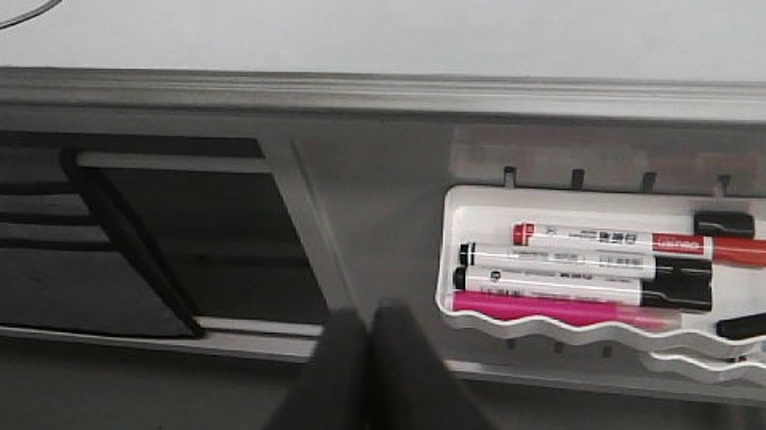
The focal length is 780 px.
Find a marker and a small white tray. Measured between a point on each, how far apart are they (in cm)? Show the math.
Marker: at (752, 253), depth ≈ 45.4 cm
Small white tray: at (482, 215), depth ≈ 48.9 cm
Gap across the image ≈ 15.1 cm
Depth gap = 48.9 - 45.4 = 3.5 cm
Straight-line distance = sqrt(gap across the image^2 + depth gap^2) = sqrt(15.1^2 + 3.5^2) = 15.5 cm
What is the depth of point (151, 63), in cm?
39.2
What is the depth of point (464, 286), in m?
0.466
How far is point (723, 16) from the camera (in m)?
0.330
